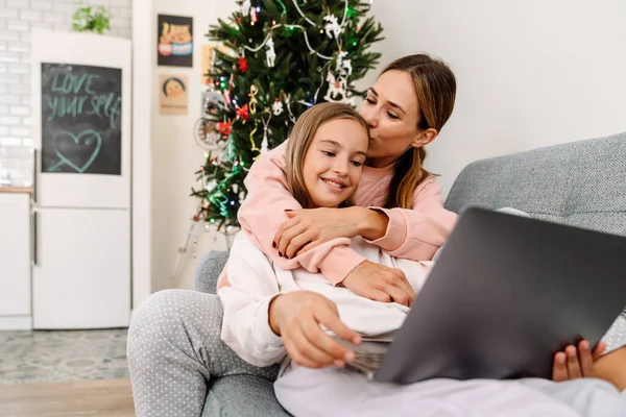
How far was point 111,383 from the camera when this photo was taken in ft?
7.80

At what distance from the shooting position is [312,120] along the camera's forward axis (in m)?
1.13

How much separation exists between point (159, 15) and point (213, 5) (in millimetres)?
419

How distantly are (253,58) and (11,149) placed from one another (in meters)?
2.61

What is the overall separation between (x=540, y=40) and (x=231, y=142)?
1.41m

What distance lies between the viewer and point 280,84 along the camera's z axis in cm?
224

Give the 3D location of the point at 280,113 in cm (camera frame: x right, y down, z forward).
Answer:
(-15, -43, 222)

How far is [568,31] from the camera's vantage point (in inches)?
55.1

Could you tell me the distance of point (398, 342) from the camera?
53cm

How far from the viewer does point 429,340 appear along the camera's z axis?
57 cm

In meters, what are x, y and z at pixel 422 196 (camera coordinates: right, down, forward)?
(0.28, -0.03, 1.26)

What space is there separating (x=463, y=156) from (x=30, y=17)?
11.5 ft

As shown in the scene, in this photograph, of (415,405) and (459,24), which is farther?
(459,24)

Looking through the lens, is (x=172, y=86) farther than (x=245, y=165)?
Yes

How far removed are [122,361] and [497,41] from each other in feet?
8.03

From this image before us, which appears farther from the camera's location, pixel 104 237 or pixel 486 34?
pixel 104 237

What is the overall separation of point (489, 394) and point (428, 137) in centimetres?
85

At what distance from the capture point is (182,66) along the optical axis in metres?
3.77

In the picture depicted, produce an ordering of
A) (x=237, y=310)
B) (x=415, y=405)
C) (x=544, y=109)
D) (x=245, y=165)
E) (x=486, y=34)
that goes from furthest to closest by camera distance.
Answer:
(x=245, y=165)
(x=486, y=34)
(x=544, y=109)
(x=237, y=310)
(x=415, y=405)

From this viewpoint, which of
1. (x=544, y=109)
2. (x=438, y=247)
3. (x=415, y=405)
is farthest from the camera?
(x=544, y=109)

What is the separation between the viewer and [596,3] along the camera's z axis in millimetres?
1292

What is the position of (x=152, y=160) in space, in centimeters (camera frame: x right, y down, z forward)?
(-123, -37, 377)

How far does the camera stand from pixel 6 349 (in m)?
2.85
